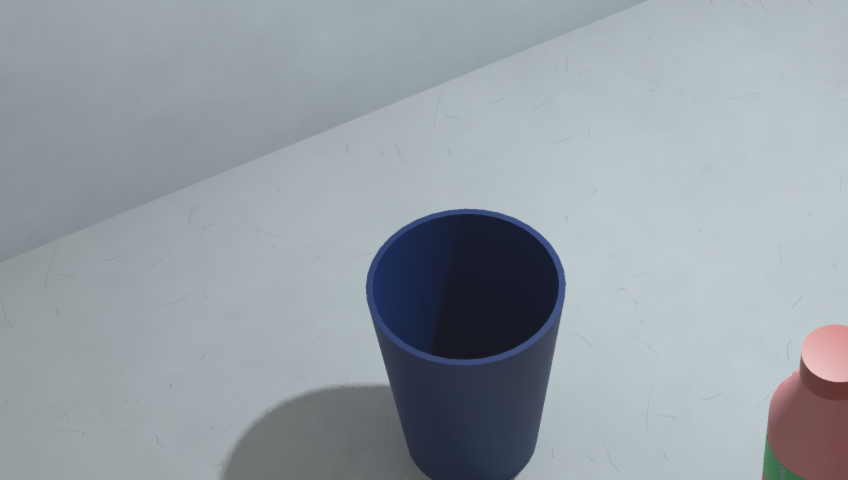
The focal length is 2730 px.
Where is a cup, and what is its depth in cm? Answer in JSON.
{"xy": [467, 313], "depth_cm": 127.2}
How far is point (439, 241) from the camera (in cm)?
123.7
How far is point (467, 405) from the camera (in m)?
1.203
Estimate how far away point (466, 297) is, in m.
1.264
